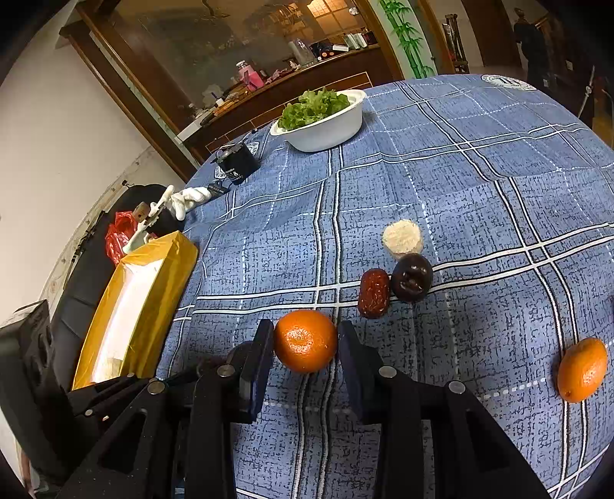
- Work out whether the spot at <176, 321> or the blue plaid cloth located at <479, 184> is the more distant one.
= spot at <176, 321>
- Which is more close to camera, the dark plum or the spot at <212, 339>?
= dark plum
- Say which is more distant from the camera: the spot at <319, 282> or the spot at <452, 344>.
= spot at <319, 282>
